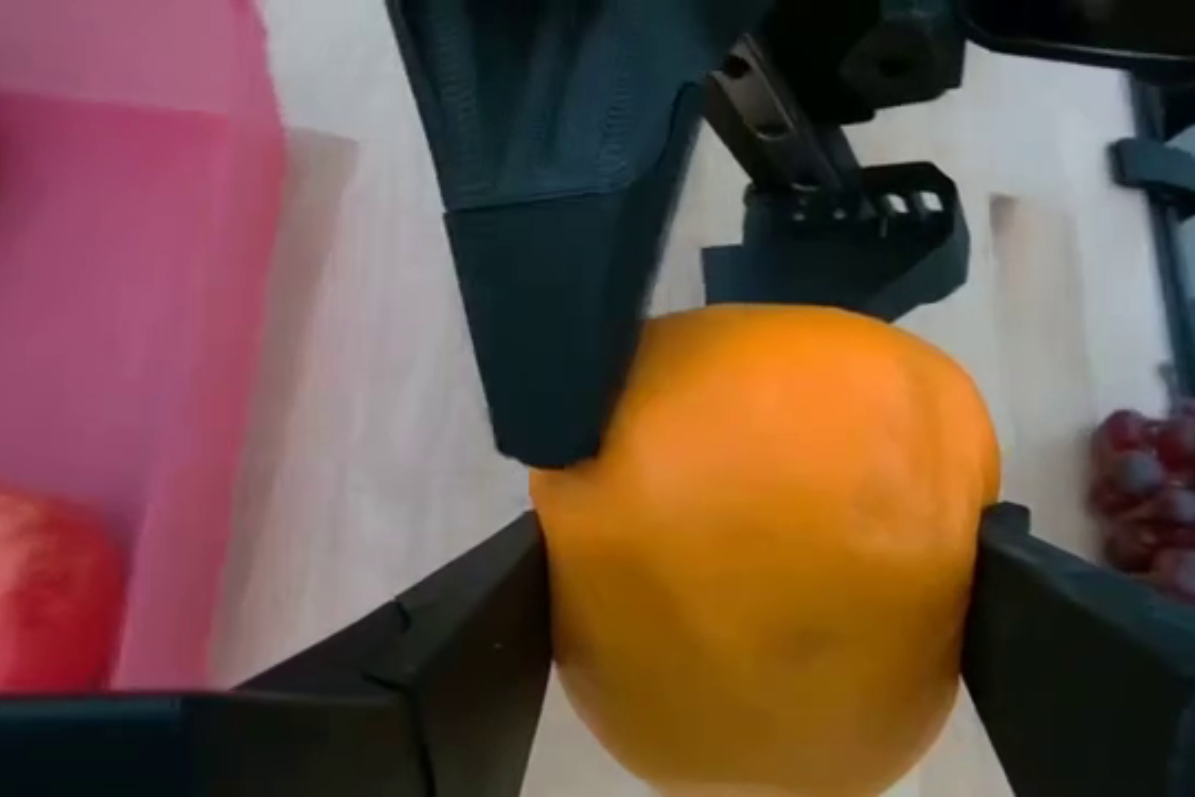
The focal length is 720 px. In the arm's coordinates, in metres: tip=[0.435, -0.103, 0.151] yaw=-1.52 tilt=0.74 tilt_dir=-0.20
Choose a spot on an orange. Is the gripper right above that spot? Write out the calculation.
Orange: at (773, 545)
Spot straight below the gripper: (742, 531)
Gap right in the picture ≈ -0.004 m
Gap up in the picture ≈ -0.006 m
Picture right, in the arm's axes = (cos(yaw), sin(yaw)) = (cos(-1.52), sin(-1.52)) = (0.051, -0.999)
Picture up, in the arm's axes = (-sin(yaw), cos(yaw)) = (0.999, 0.051)
Move = gap right · picture right + gap up · picture up = -0.004 · (0.051, -0.999) + (-0.006) · (0.999, 0.051) = (-0.006, 0.004) m
Target = tip + move = (0.435, -0.103) + (-0.006, 0.004) = (0.429, -0.099) m
Distance to move = √((-0.006)² + 0.004²) = 0.007 m
Lined up (within 0.02 m)? 0.007 < 0.02, so yes
